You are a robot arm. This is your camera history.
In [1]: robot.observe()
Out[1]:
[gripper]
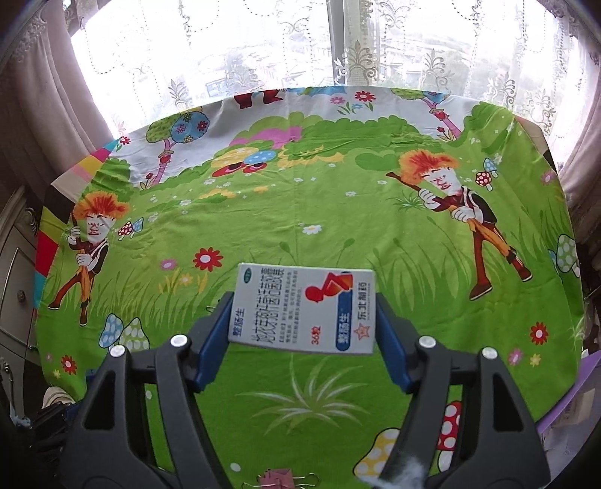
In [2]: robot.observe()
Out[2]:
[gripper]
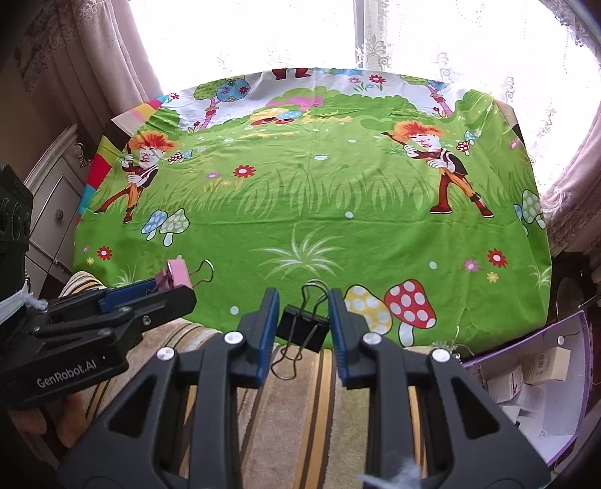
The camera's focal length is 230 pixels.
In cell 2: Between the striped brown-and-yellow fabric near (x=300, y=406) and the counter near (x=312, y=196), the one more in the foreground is the striped brown-and-yellow fabric.
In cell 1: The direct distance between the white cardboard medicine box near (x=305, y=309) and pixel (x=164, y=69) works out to 615 mm.
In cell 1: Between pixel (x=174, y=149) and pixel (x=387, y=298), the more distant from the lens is pixel (x=174, y=149).
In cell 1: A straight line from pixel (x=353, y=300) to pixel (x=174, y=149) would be 504 mm long.
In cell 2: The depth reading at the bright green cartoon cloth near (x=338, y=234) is 276 mm.
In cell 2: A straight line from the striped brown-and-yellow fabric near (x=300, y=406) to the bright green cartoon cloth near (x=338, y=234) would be 199 mm long.
